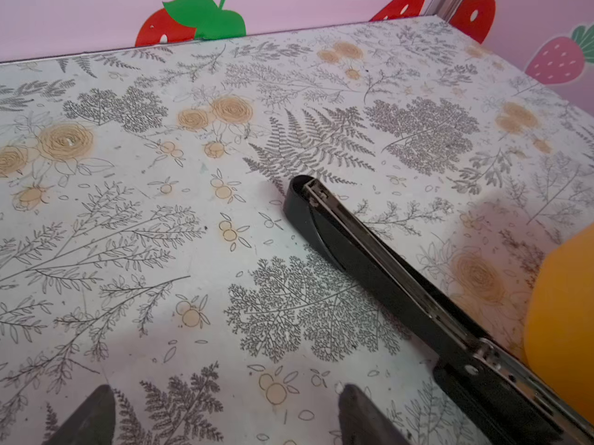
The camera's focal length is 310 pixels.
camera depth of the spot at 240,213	23 cm.
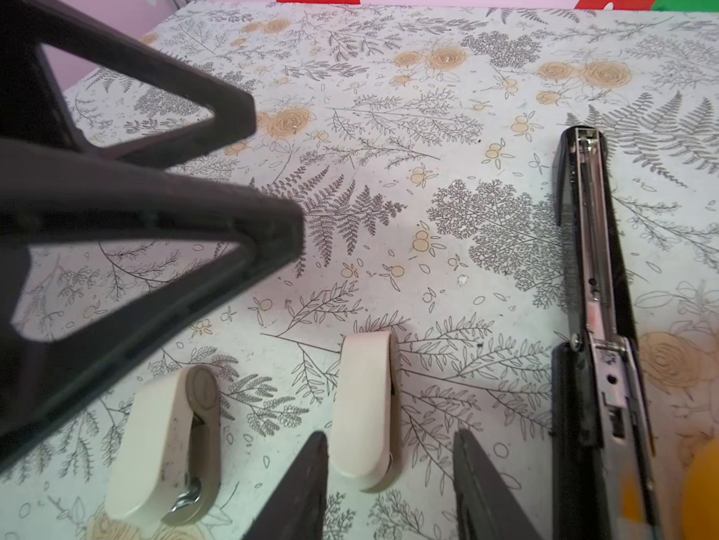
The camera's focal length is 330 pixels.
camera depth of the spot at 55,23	10 cm.
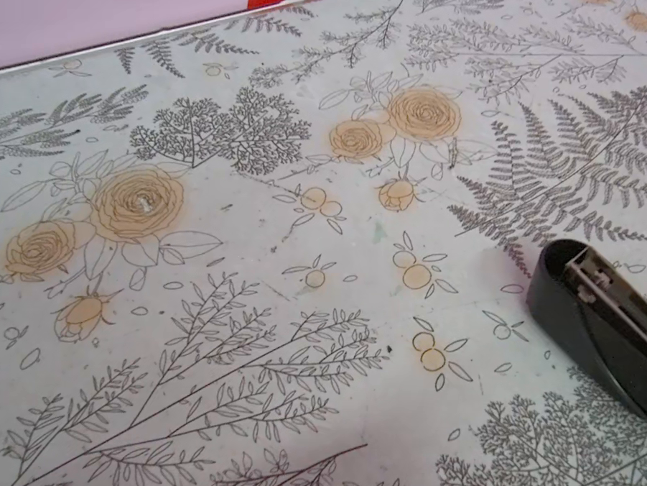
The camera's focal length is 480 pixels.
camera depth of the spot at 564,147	25 cm.
